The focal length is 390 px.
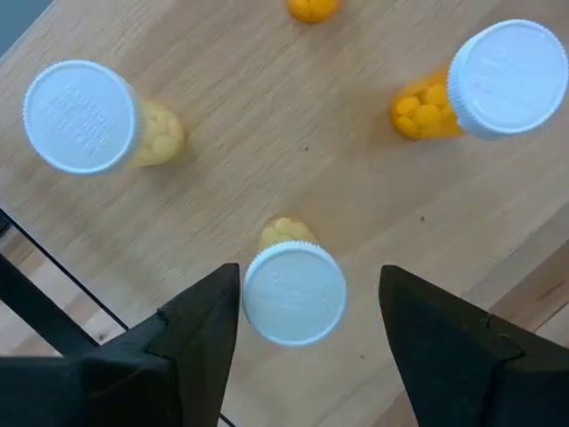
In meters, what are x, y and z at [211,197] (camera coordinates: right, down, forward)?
(-0.029, -0.006, 0.152)

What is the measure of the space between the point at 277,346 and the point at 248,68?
11.3cm

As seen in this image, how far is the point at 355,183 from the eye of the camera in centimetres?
15.2

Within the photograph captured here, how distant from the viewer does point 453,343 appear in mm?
72

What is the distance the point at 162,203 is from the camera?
15.3 centimetres

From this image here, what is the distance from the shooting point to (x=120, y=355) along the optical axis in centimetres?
5.7

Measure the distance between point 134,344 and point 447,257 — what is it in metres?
0.132

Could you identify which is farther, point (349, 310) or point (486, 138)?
point (349, 310)

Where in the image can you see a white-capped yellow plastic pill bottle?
(294, 288)

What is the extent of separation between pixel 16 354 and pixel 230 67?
30.9cm

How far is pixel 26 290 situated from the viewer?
0.403ft

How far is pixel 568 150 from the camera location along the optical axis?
152mm

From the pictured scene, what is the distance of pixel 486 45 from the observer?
88mm

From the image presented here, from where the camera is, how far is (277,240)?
0.497 feet

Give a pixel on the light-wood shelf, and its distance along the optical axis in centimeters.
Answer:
[255,154], 15.0 centimeters

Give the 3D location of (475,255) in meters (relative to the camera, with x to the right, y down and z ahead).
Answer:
(0.078, 0.017, 0.156)

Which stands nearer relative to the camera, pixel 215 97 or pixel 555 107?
pixel 555 107

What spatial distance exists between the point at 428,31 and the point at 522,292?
25.9cm
